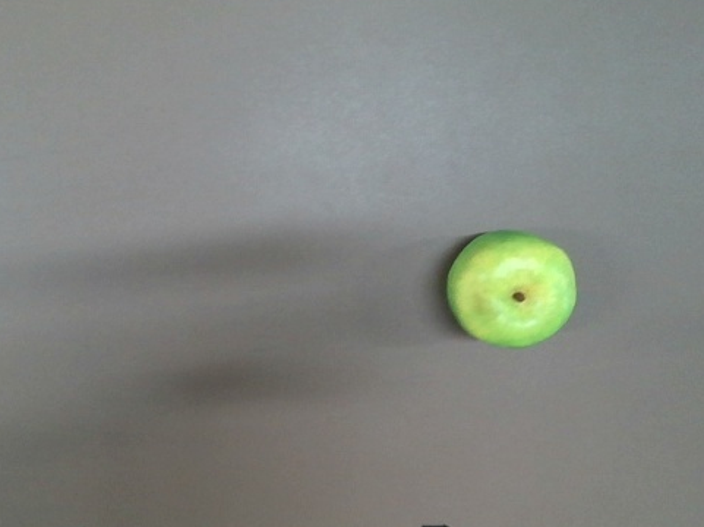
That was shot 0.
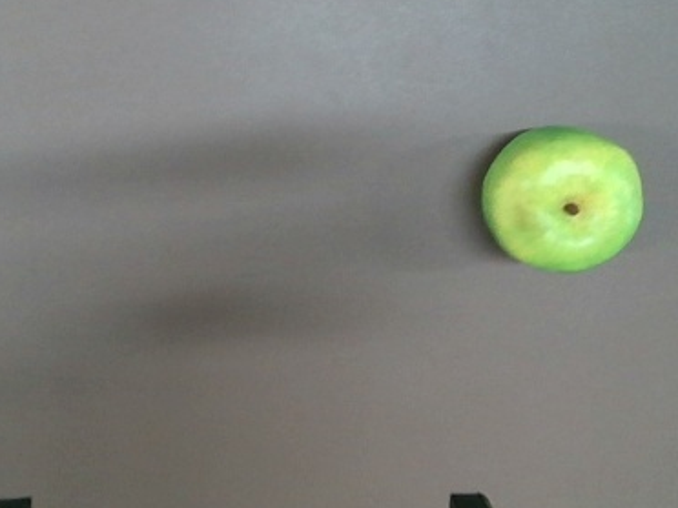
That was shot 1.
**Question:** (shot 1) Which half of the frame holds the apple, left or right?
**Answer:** Right

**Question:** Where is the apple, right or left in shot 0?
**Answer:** Right

